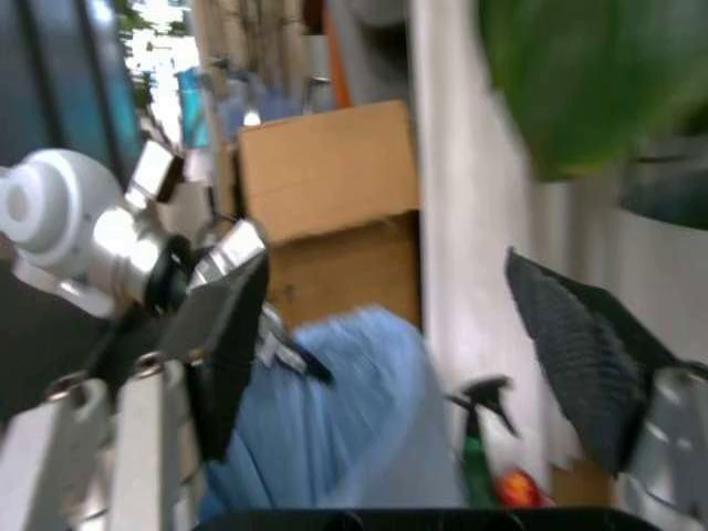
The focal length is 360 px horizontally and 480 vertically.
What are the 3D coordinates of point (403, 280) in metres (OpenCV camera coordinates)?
(0.118, 0.018, 0.797)

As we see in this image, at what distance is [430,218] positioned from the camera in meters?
0.655

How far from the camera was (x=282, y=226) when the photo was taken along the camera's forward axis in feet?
2.119

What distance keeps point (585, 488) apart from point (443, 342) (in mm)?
312

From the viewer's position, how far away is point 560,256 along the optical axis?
0.574 metres

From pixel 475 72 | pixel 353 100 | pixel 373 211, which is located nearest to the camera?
pixel 475 72

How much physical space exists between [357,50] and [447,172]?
0.471 metres

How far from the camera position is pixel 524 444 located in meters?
0.613

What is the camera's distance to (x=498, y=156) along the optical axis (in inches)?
21.26

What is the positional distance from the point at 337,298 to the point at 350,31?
530 mm

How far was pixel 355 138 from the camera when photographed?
69.3cm

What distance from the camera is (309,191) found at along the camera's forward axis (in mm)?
662

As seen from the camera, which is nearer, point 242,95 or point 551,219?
point 551,219

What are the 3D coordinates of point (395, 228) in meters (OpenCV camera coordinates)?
(0.098, -0.066, 0.772)

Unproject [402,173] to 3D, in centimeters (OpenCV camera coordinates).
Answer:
(10.2, -14.1, 70.1)

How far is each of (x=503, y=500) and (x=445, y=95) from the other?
19.79 inches

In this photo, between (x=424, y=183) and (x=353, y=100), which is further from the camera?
(x=353, y=100)

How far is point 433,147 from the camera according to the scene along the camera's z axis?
615 millimetres

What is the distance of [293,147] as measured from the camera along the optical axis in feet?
2.205

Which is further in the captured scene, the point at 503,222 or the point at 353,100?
the point at 353,100

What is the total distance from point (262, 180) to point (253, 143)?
57 mm

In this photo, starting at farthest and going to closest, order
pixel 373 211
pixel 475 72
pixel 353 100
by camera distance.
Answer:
1. pixel 353 100
2. pixel 373 211
3. pixel 475 72

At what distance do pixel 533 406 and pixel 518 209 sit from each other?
24.9cm
